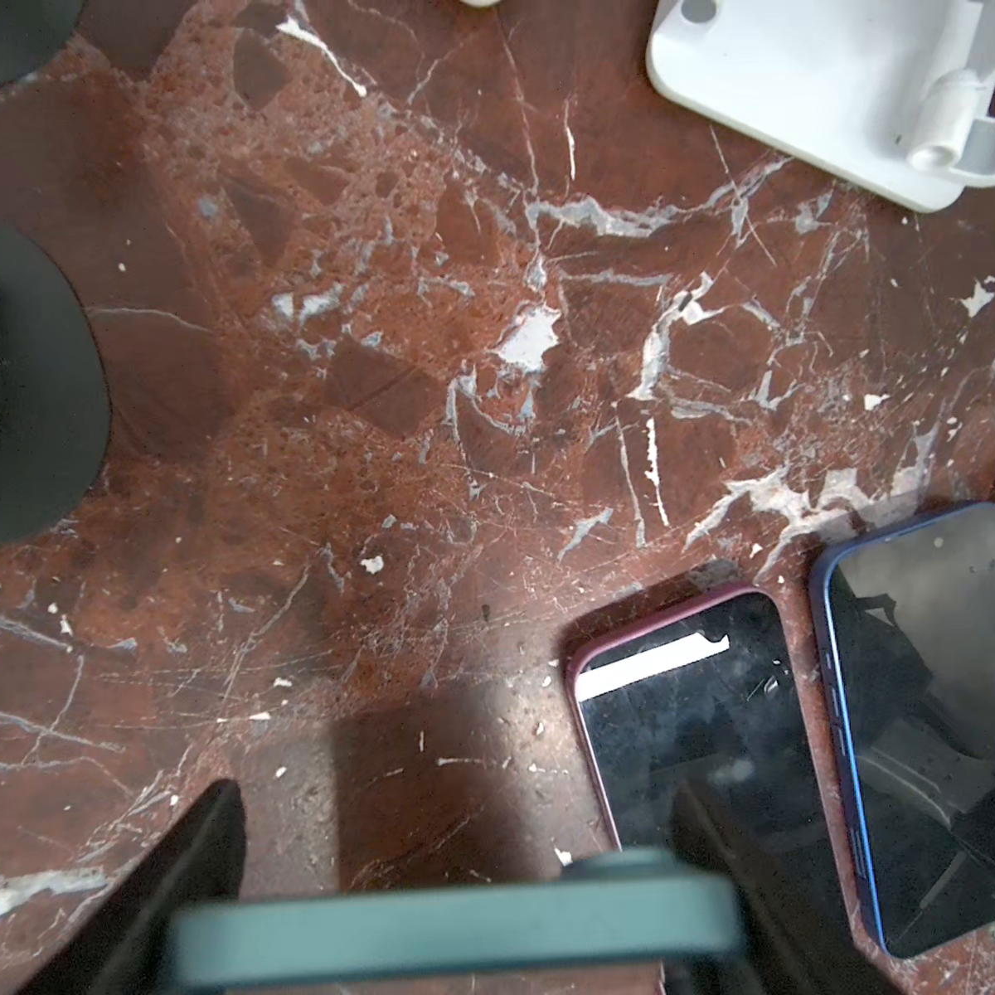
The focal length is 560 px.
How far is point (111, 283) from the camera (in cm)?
14.9
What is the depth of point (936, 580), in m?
0.18
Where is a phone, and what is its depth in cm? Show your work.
Location: (917, 589)
Opposite edges: (905, 524), (965, 932)
Apparent span = sqrt((965 - 905)^2 + (932 - 524)^2) = 412 px
Physical span: about 14.5 cm
Depth = focal length * physical span / apparent span = 560 * 14.5 / 412 = 19.7 cm
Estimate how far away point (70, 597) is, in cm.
15.4
